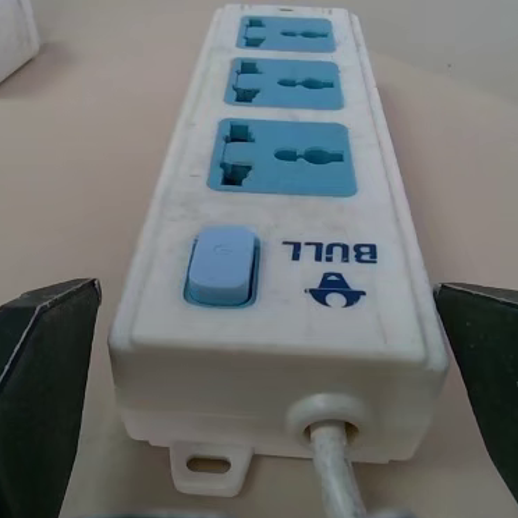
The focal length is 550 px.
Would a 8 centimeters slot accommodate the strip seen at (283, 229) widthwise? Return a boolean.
True
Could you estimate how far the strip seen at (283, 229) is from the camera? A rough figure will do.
Roughly 11 centimeters from the viewpoint.
